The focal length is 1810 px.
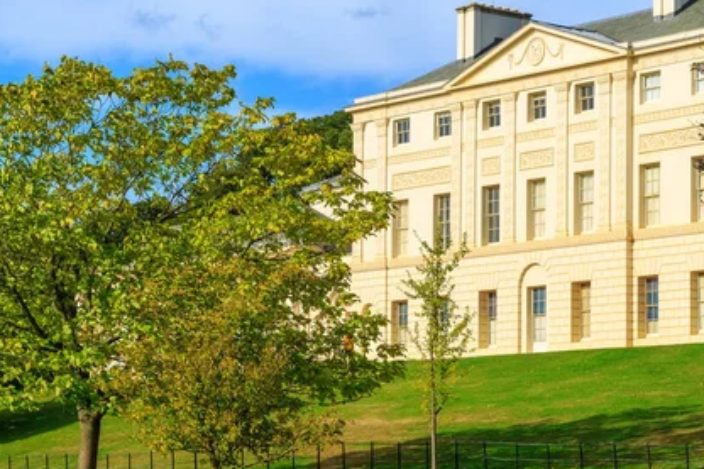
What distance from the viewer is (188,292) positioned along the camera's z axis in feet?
140

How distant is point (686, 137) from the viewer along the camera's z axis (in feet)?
258

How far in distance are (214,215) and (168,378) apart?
13.0 m

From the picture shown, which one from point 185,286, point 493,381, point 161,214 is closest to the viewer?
point 185,286

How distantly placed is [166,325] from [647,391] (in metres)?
26.2

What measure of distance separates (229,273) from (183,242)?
6.63 meters

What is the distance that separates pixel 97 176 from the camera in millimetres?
49960

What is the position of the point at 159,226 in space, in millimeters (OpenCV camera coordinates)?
(-5288, -231, 50010)

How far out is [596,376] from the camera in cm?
6891

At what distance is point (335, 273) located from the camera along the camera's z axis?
51.1 m

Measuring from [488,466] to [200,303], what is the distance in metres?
14.9

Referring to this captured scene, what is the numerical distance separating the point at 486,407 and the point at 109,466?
45.0ft

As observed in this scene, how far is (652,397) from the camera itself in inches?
2453

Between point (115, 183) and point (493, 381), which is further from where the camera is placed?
point (493, 381)

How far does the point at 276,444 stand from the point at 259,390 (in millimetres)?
1573

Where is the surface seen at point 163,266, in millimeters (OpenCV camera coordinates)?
(-4997, 853, 48076)

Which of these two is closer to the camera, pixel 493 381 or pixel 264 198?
pixel 264 198

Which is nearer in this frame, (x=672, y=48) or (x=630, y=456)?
(x=630, y=456)

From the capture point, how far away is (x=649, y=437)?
5481 cm

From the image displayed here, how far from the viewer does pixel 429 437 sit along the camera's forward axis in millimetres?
60315

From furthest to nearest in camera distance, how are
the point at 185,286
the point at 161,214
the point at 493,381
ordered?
the point at 493,381 → the point at 161,214 → the point at 185,286

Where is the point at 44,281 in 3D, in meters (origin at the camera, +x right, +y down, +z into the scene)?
(-8.38, 1.30, 49.64)

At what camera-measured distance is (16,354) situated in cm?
4888
